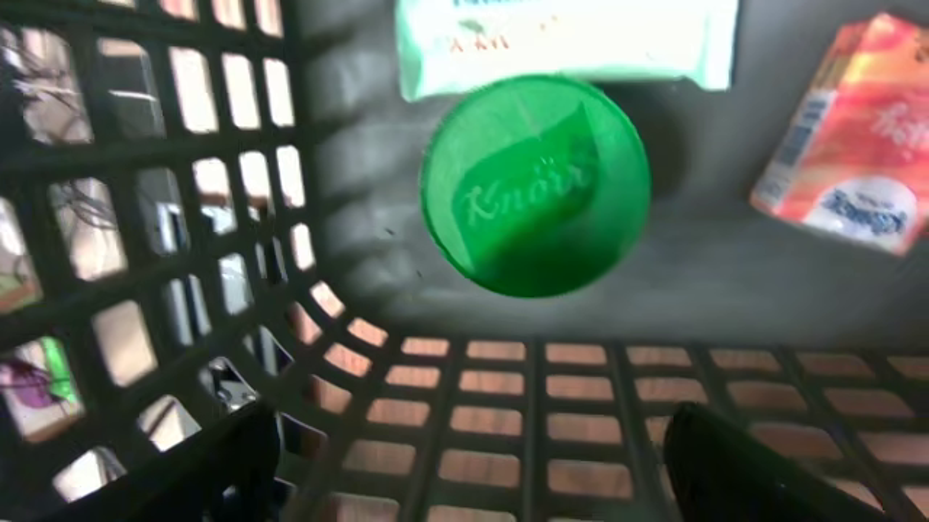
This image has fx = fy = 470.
Is the orange-and-pink carton seen at (851, 138) closer to the image's right edge than to its left edge?
Answer:
yes
Scanning upward from the bottom edge of the image, which of the round green lid or the white-and-green packet seen at (565, 42) do you hit first?
Answer:
the round green lid
